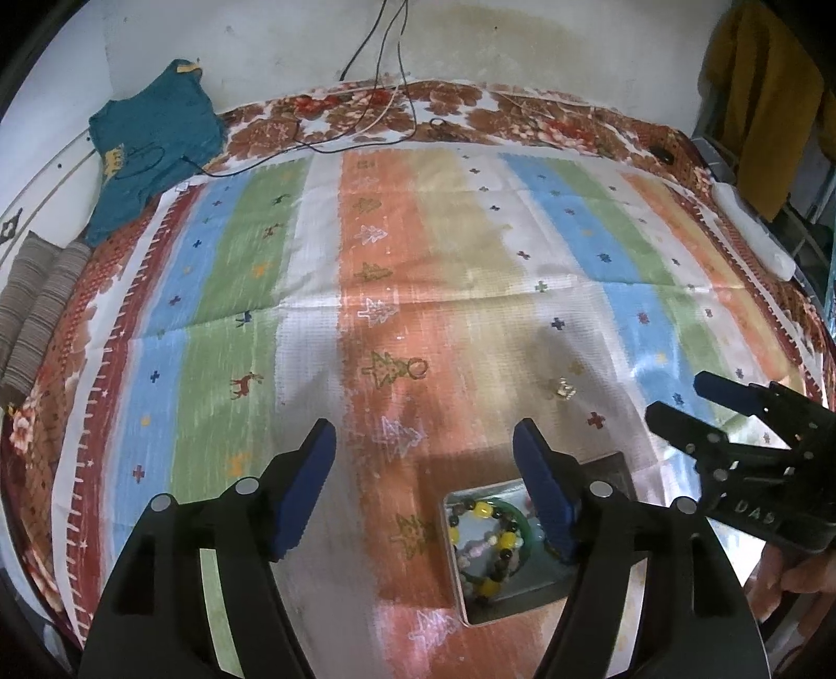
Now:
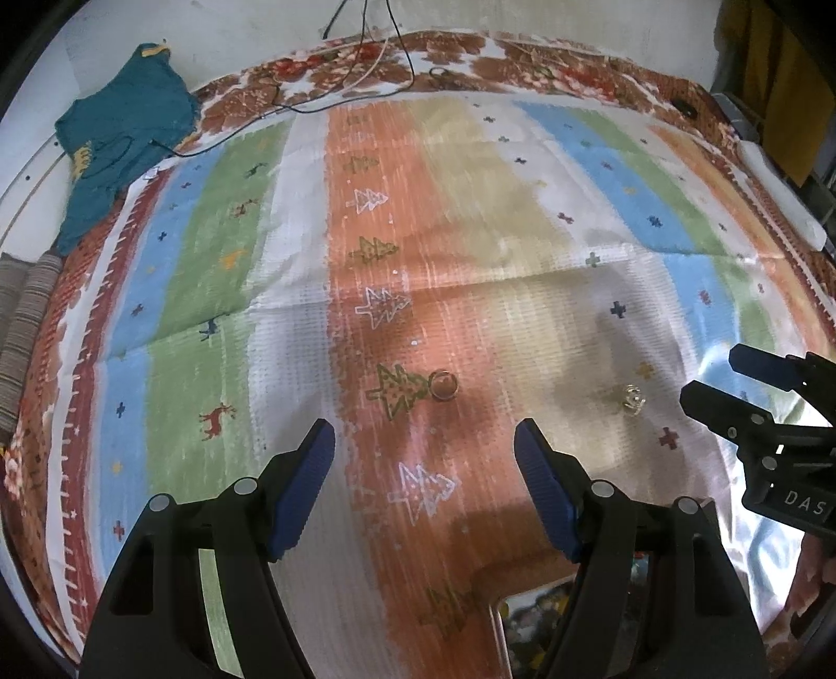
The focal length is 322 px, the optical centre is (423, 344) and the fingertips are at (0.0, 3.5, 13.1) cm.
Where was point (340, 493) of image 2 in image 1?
[338, 435]
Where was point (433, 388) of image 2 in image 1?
[410, 370]
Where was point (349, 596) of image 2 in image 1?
[335, 513]
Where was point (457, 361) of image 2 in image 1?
[429, 352]
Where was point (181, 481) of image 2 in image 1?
[207, 430]
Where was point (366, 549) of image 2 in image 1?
[353, 474]
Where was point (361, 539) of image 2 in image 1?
[350, 466]
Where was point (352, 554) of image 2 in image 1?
[342, 479]
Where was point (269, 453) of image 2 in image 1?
[286, 407]
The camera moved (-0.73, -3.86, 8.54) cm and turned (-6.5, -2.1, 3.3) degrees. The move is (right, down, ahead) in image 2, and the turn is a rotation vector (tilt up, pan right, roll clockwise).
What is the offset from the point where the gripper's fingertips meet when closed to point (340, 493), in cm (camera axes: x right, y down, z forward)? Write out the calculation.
Match in image 1: (338, 435)
Lens distortion: too large to triangulate
Depth by eye ≈ 17.3 cm
Right of the camera ≈ -5.0 cm
Down from the camera ≈ 8.9 cm
Offset = (right, down, depth) − fingertips = (-5.0, 8.9, 17.3) − (0.0, 3.5, 13.1) = (-5.0, 5.4, 4.2) cm
Would closing now pinch that exact spot? no
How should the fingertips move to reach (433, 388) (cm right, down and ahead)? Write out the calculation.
Match in image 1: (410, 370)
Lens distortion: small
With the camera's turn undone = (410, 370) rotated by (6.5, 2.1, -3.3) degrees = (422, 334)
Shift in y = 334 − 388 = -54 px
Pixels from centre = 334 − 344 = -10 px
Depth = (focal length × move down − pixels from centre × move ahead) / shift = (322 × (-3.86) − (-10) × 8.54) / (-54) = (-1242.92 − (-85.4)) / (-54) = -1157.52 / (-54) = 21.4 cm
Right of the camera = (x − centre x) × depth / focal length = (433 − 423) × 21.4 / 322 = 0.7 cm
Down from the camera = (y − centre y) × depth / focal length = (388 − 344) × 21.4 / 322 = 2.9 cm
Offset = (right, down, depth) − fingertips = (0.7, 2.9, 21.4) − (0.0, 3.5, 13.1) = (0.7, -0.6, 8.3) cm
Would closing now pinch that exact spot? no
